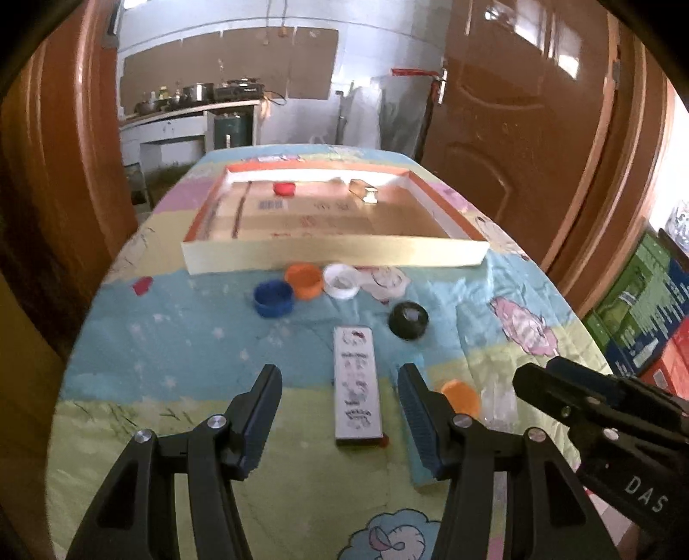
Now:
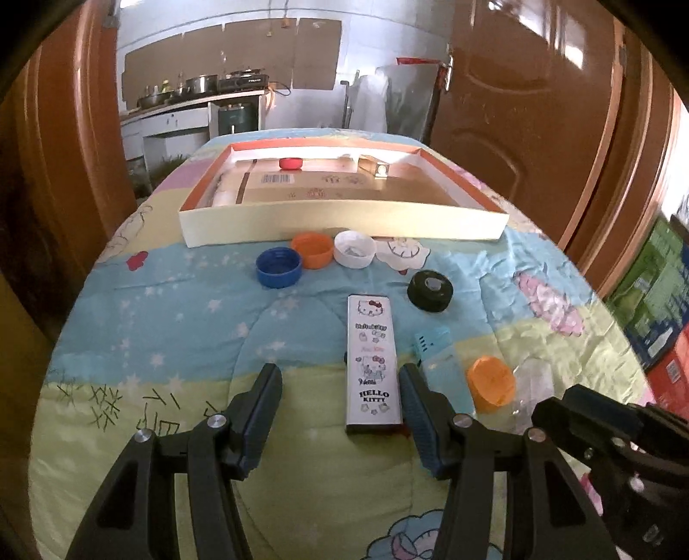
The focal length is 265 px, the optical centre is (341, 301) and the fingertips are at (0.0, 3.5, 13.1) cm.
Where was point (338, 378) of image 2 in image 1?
[327, 399]
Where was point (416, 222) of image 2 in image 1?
[400, 253]
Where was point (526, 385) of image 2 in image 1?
[491, 406]
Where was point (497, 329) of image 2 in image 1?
[469, 354]
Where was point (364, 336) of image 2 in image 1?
[348, 363]
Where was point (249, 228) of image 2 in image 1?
[246, 259]
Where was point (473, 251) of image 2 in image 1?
[453, 279]
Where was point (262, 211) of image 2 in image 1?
[258, 245]
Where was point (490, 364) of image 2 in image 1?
[458, 387]
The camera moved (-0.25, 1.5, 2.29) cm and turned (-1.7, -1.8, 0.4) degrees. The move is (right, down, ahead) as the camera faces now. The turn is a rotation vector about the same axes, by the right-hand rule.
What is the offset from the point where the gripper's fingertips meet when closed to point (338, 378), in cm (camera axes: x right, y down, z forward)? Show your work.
In image 1: (327, 399)
Lens distortion: too large to triangulate
Depth by eye: about 12.6 cm
Right of the camera: about -0.2 cm
Down from the camera: about 3.8 cm
From the fingertips = (right, down, depth) - fingertips = (-0.2, 3.8, 12.6) - (0.0, 3.5, 13.1) = (-0.2, 0.3, -0.5) cm
Between the fingers? yes
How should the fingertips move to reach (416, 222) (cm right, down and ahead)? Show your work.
In image 1: (400, 253)
Lens distortion: too large to triangulate
Depth by eye: about 20.7 cm
Right of the camera: about 6.2 cm
Down from the camera: about -6.6 cm
From the fingertips = (right, down, depth) - fingertips = (6.2, -6.6, 20.7) - (0.0, 3.5, 13.1) = (6.2, -10.1, 7.6) cm
Between the fingers? no
